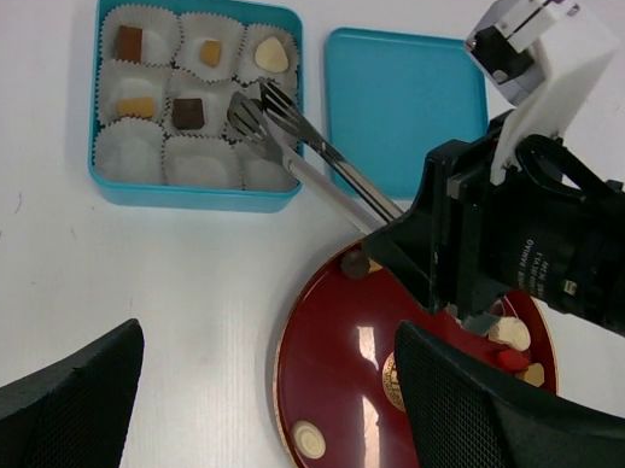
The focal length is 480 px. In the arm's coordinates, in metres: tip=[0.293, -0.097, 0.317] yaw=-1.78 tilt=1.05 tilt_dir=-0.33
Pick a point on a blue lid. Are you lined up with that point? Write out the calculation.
Blue lid: pixel (404, 93)
Going straight down, the gripper lands at: (203, 344)
Gap right in the picture ≈ 0.212 m
Gap up in the picture ≈ 0.272 m
Picture right, in the arm's axes = (cos(yaw), sin(yaw)) = (cos(-1.78), sin(-1.78)) = (-0.208, -0.978)
Picture up, in the arm's axes = (-sin(yaw), cos(yaw)) = (0.978, -0.208)
Move = gap right · picture right + gap up · picture up = 0.212 · (-0.208, -0.978) + 0.272 · (0.978, -0.208) = (0.222, -0.264) m
Target = tip + move = (0.293, -0.097) + (0.222, -0.264) = (0.515, -0.361) m
Distance to move = √(0.222² + (-0.264)²) = 0.345 m
Lined up (within 0.02 m)? 0.345 ≥ 0.02, so no
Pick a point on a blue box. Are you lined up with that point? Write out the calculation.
Blue box: pixel (152, 196)
Going straight down, the gripper lands at: (203, 344)
Gap right in the picture ≈ -0.049 m
Gap up in the picture ≈ 0.128 m
Picture right, in the arm's axes = (cos(yaw), sin(yaw)) = (cos(-1.78), sin(-1.78)) = (-0.208, -0.978)
Picture up, in the arm's axes = (-sin(yaw), cos(yaw)) = (0.978, -0.208)
Move = gap right · picture right + gap up · picture up = -0.049 · (-0.208, -0.978) + 0.128 · (0.978, -0.208) = (0.135, 0.021) m
Target = tip + move = (0.293, -0.097) + (0.135, 0.021) = (0.428, -0.076) m
Distance to move = √(0.135² + 0.021²) = 0.137 m
Lined up (within 0.02 m)? 0.137 ≥ 0.02, so no
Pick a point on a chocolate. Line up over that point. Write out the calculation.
Chocolate: pixel (187, 109)
Going straight down, the gripper lands at: (203, 344)
Gap right in the picture ≈ -0.021 m
Gap up in the picture ≈ 0.218 m
Picture right, in the arm's axes = (cos(yaw), sin(yaw)) = (cos(-1.78), sin(-1.78)) = (-0.208, -0.978)
Picture up, in the arm's axes = (-sin(yaw), cos(yaw)) = (0.978, -0.208)
Move = gap right · picture right + gap up · picture up = -0.021 · (-0.208, -0.978) + 0.218 · (0.978, -0.208) = (0.218, -0.025) m
Target = tip + move = (0.293, -0.097) + (0.218, -0.025) = (0.511, -0.122) m
Distance to move = √(0.218² + (-0.025)²) = 0.219 m
Lined up to begin with (within 0.02 m)? 0.219 ≥ 0.02, so no
